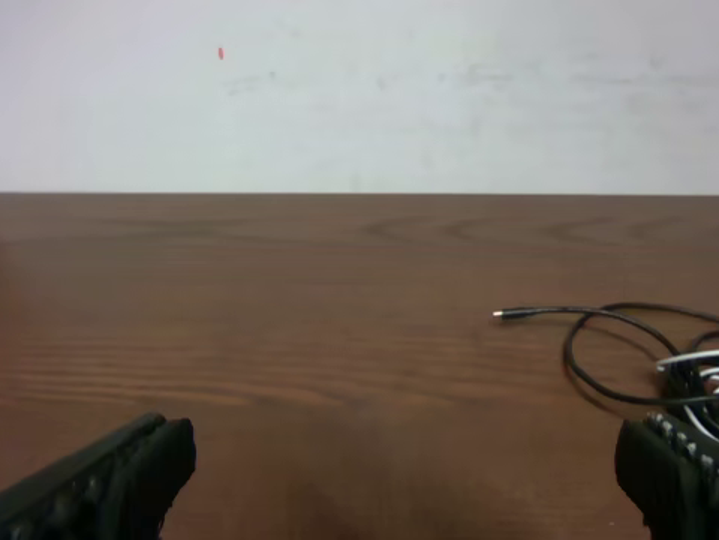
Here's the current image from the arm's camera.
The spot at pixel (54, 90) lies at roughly 59cm from the camera.
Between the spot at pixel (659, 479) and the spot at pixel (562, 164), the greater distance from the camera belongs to the spot at pixel (562, 164).
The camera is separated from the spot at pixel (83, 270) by 49cm.
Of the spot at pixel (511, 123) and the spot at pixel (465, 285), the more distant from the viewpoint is the spot at pixel (511, 123).
